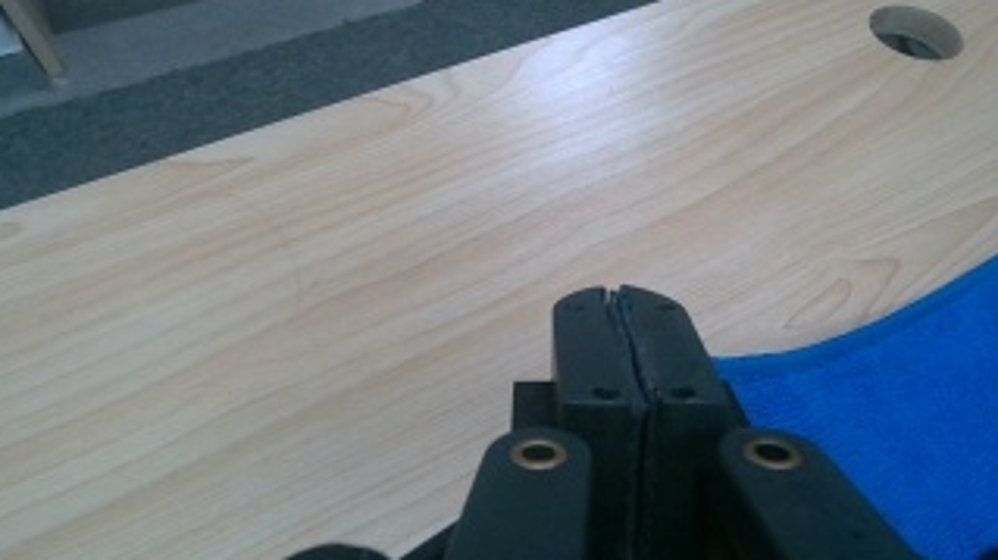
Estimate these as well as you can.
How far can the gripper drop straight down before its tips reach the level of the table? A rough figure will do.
4 inches
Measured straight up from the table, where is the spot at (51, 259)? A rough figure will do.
0 inches
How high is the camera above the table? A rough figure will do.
8 inches
